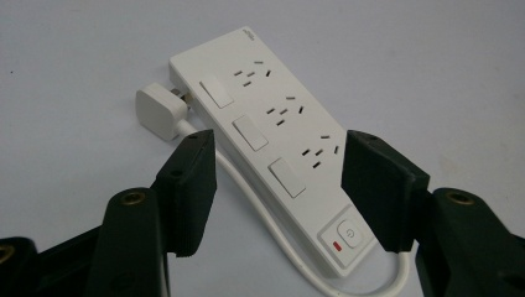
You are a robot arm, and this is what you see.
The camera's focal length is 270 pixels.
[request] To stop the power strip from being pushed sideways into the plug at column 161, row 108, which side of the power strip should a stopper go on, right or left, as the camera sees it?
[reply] left
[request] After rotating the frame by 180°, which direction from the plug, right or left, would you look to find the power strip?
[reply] left
